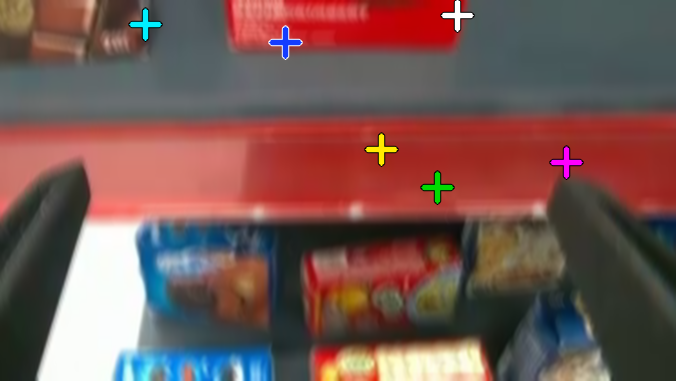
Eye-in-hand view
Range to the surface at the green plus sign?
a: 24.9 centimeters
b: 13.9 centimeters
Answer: a
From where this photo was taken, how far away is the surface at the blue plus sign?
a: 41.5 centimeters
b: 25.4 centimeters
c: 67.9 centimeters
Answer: b
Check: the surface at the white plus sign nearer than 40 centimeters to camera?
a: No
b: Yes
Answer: b
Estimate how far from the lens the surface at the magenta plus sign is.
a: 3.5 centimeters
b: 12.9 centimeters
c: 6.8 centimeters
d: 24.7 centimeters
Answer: d
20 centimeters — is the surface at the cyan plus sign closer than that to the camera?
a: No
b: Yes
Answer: a
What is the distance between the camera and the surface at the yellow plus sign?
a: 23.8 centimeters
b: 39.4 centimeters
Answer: a
